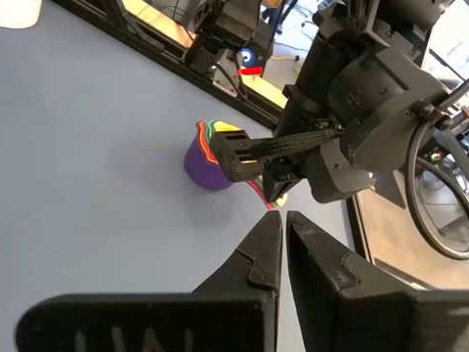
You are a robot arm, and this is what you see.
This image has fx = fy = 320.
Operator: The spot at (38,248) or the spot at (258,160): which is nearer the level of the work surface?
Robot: the spot at (38,248)
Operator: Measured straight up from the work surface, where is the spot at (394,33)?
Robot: 28.2 centimetres
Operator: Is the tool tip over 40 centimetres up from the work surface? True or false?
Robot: false
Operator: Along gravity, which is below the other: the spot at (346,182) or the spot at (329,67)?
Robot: the spot at (346,182)
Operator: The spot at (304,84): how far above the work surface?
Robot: 20.6 centimetres
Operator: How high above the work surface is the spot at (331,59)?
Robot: 23.9 centimetres
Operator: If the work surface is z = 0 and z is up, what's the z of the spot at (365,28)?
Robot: 27.4 centimetres
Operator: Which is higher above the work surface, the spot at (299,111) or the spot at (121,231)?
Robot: the spot at (299,111)
